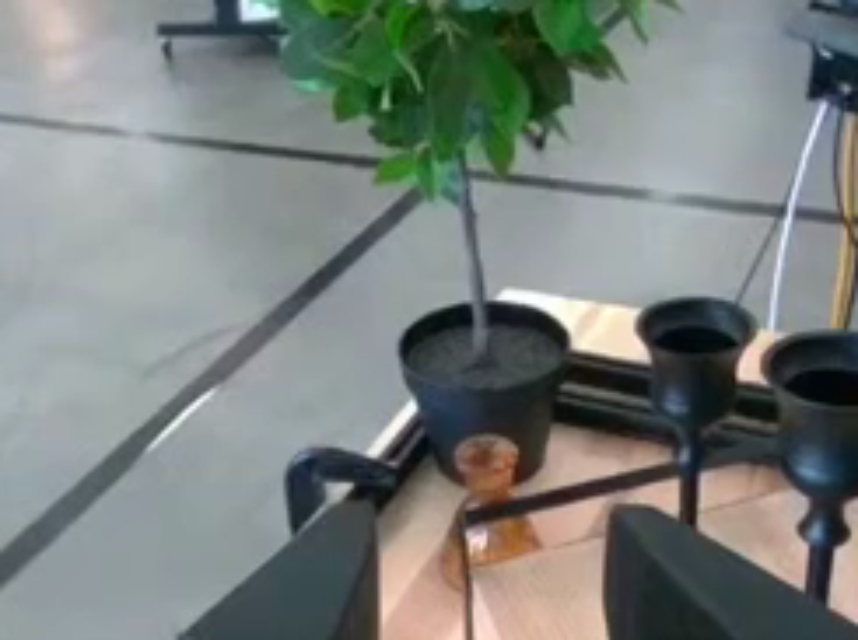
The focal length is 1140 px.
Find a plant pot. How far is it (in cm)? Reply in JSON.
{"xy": [502, 407], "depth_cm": 76.7}
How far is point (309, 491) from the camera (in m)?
0.82
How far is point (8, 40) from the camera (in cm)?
507.0
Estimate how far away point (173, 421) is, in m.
2.47
